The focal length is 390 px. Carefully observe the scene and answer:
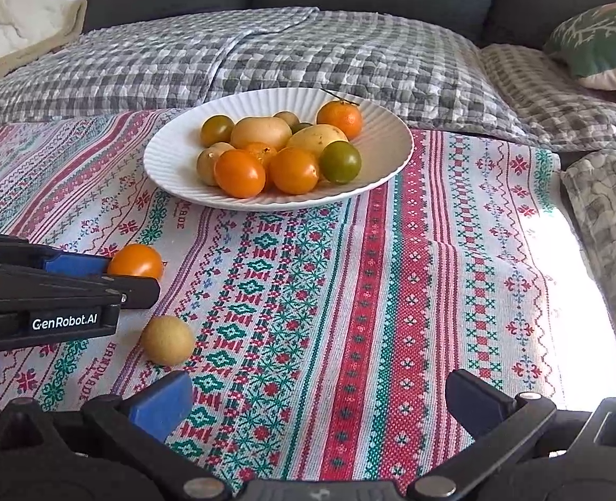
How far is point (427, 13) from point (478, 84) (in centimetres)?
44.2

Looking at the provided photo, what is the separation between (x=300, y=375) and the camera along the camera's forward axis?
185mm

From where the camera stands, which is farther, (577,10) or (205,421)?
(577,10)

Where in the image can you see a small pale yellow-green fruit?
[167, 340]

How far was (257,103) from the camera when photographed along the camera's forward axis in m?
0.371

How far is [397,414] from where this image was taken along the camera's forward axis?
16.6 cm

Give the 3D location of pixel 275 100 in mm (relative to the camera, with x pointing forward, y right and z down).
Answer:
(373, -33, -150)

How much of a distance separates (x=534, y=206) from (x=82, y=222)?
1.210ft

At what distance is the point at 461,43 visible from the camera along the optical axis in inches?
25.16

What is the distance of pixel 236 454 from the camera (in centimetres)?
15.5

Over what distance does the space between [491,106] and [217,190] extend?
286mm

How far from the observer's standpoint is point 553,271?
23.2 cm

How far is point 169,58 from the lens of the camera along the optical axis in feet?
1.478

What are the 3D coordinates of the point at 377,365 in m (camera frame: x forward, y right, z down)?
(0.189, 0.035, 0.058)

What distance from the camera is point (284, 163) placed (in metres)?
0.262

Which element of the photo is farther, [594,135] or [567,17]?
[567,17]

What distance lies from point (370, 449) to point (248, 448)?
0.055 metres

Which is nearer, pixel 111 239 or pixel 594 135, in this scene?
pixel 111 239
